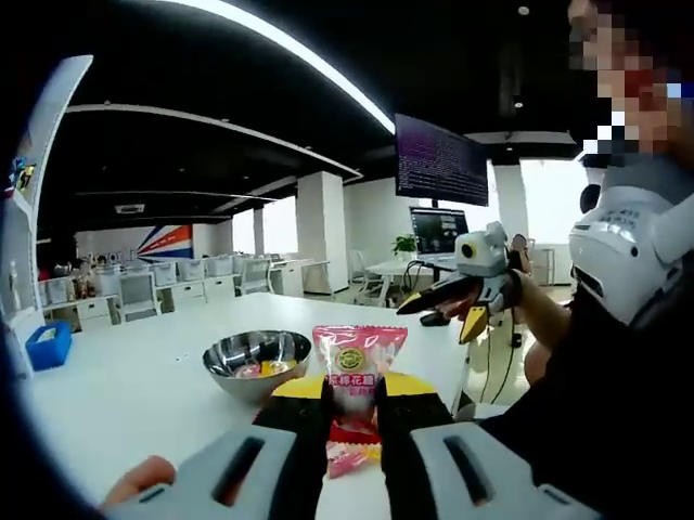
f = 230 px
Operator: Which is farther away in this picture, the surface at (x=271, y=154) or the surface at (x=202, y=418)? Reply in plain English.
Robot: Looks like the surface at (x=271, y=154).
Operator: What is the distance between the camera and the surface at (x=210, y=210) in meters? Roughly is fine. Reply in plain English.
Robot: About 5.6 m from the camera.
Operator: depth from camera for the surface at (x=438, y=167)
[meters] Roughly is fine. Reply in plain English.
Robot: 0.9 m from the camera.
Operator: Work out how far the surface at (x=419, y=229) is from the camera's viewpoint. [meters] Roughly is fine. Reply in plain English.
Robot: Close to 1.0 m.
